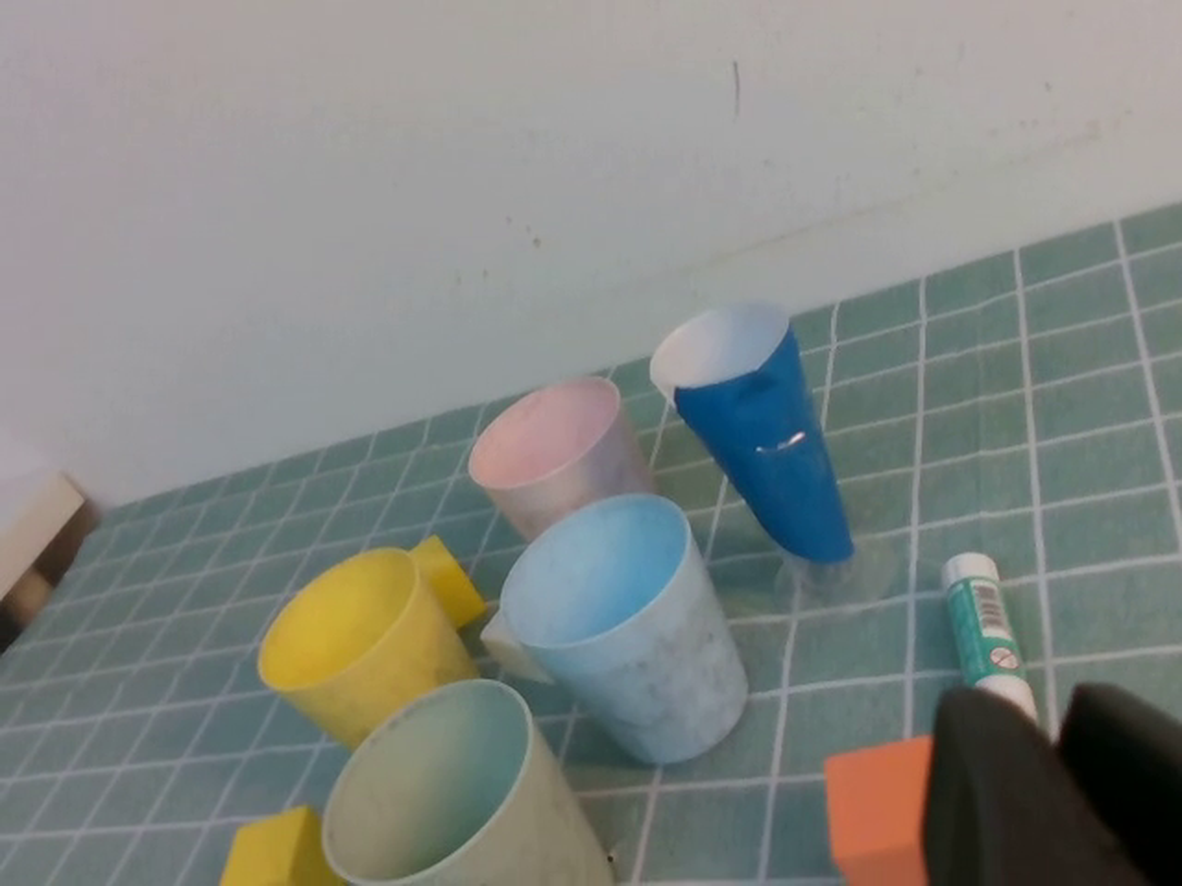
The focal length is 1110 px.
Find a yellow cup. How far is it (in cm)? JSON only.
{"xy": [362, 628], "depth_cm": 47.6}
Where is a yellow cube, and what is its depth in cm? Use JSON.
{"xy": [277, 850], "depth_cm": 42.5}
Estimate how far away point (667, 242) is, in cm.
60.5
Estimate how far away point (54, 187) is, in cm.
68.7
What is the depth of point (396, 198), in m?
0.631
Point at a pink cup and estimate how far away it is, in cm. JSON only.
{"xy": [577, 429], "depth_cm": 50.4}
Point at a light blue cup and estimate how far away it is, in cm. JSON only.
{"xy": [610, 604], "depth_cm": 42.5}
